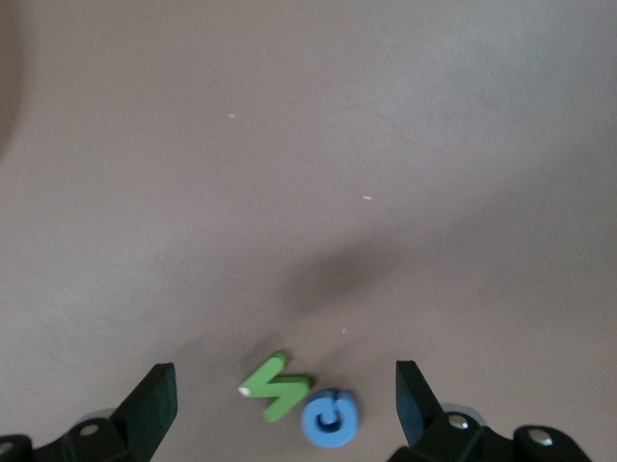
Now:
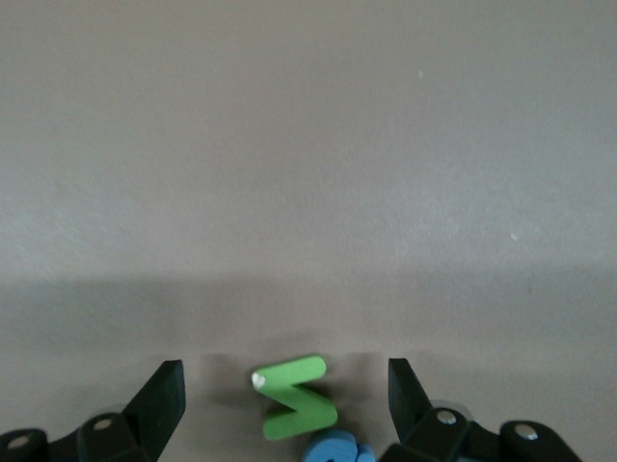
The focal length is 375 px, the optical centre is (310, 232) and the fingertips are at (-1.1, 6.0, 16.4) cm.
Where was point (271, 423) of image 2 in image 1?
[267, 410]
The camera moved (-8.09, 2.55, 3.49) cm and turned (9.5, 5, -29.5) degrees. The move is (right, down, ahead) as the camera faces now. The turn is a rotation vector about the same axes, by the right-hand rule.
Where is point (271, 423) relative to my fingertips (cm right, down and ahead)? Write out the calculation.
In image 1: (267, 410)
Lens distortion: small
Corrected for the turn = (267, 410) rotated by (-9.5, -5, 29.5) degrees = (120, 436)
Parallax in x = 120 - 271 = -151 px
Pixels from centre = 120 - 310 = -190 px
Depth = (focal length * move right - pixels from centre * move ahead) / parallax = (375 * (-8.09) - (-190) * 3.49) / (-151) = (-3033.75 - (-663.1)) / (-151) = -2370.65 / (-151) = 15.7 cm
Right of the camera = (x - centre x) * depth / focal length = (271 - 310) * 15.7 / 375 = -1.6 cm
Down from the camera = (y - centre y) * depth / focal length = (423 - 232) * 15.7 / 375 = 8.0 cm
From the fingertips = (right, down, depth) - fingertips = (-1.6, 8.0, 15.7) - (-1.1, 6.0, 16.4) = (-0.5, 2.0, -0.7) cm
Would the fingertips close on that exact spot? no
